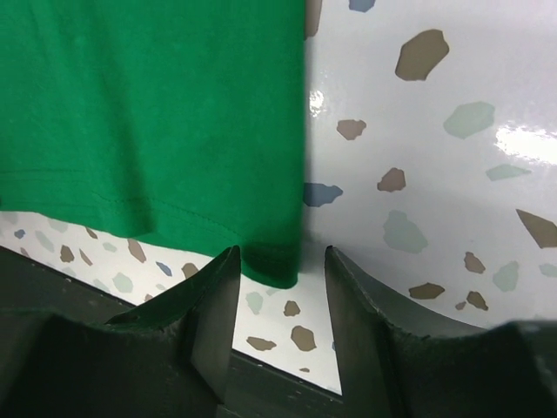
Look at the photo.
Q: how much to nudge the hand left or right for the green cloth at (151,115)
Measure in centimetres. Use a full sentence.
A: The sideways correction needed to align the end effector with the green cloth is 5.7 cm to the left.
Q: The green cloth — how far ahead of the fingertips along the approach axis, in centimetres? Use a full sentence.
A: The axial distance from the jaws to the green cloth is 4.5 cm.
